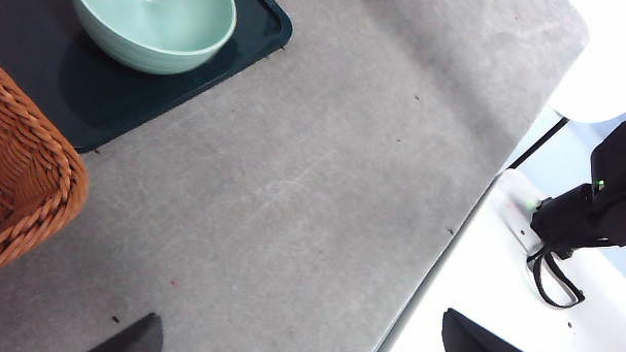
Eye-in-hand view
Q1. Which vertical edge of the picture, left or right, is furthest from the teal bowl at 162,22?
A1. right

Q2. Which side of the teal bowl at 162,22 do I nudge, right or left, so it ends up farther from the middle of the image?
A2. right

Q3. To slide the wicker basket at 26,177 to the horizontal centre of the photo, which way should it move, right or left?
A3. right

